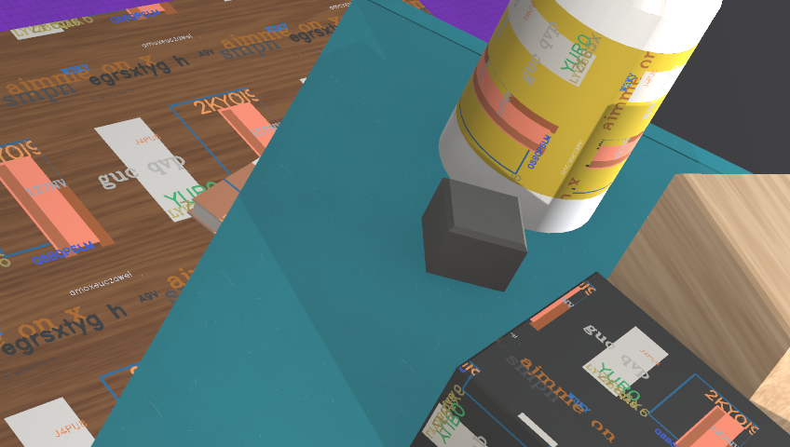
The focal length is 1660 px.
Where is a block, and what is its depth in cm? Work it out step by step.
Location: (473, 235)
Edge pixels: (462, 281), (486, 189)
Apparent span = √((486 - 462)² + (281 - 189)²) = 95 px
True span ≈ 2.9 cm
Depth = focal length × true span / apparent span = 1660 × 2.9 / 95 = 50.7 cm
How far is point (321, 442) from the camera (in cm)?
43.0
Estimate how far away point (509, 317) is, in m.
0.495
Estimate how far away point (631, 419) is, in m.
0.418
